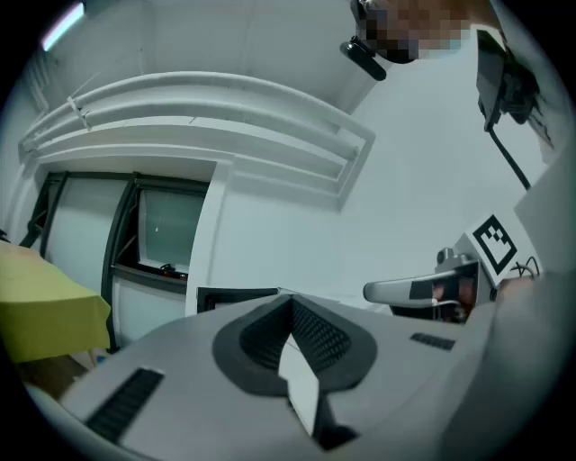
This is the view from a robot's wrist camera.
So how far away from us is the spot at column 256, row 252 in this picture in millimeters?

811

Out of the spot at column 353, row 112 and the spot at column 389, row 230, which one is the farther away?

spot at column 353, row 112

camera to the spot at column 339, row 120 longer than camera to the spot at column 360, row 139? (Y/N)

N

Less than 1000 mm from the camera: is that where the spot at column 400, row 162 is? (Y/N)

Y

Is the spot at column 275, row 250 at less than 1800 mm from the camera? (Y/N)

Y

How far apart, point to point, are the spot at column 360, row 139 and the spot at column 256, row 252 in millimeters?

1194

